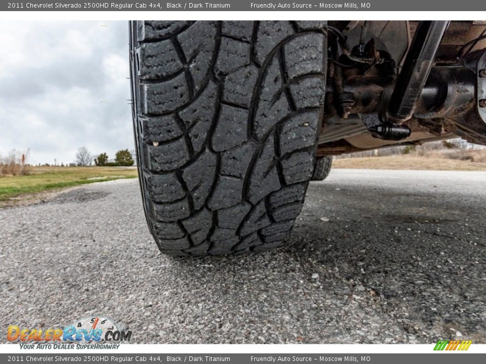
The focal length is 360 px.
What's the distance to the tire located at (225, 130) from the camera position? about 0.523 m
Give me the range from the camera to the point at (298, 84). about 0.513 m
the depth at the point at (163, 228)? about 0.605 m
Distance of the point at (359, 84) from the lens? about 0.652 m
